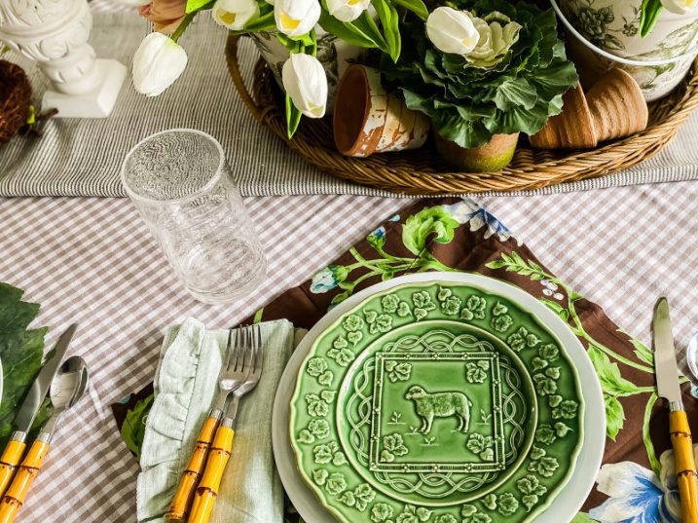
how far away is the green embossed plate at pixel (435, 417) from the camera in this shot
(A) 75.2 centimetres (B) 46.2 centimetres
A
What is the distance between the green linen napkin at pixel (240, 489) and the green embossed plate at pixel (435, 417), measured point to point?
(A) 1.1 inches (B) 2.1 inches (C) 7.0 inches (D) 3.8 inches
C
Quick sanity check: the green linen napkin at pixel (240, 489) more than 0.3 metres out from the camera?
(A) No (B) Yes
B
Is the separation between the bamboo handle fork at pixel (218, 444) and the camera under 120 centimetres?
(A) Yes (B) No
A
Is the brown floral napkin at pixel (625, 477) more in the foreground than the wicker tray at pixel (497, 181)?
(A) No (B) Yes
B
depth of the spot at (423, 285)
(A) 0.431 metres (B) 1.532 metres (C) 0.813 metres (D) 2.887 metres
C
